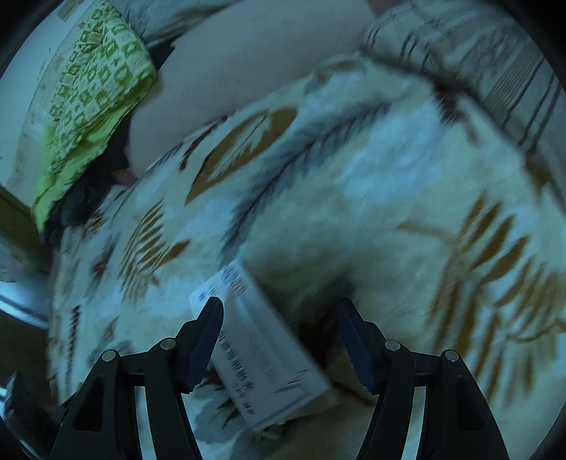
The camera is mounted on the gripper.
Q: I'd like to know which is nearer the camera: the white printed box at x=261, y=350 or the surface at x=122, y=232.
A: The white printed box at x=261, y=350
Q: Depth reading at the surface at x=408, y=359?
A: Around 6.1 cm
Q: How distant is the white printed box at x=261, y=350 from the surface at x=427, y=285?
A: Around 10.0 cm
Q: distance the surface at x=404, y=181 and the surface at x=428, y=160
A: Around 3.0 cm
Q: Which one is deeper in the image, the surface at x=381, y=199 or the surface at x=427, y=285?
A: The surface at x=381, y=199
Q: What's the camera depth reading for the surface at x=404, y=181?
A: Around 12.7 cm
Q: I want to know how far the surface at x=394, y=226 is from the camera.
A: Around 12.0 cm
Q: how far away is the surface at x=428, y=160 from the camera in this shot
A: Around 12.2 cm
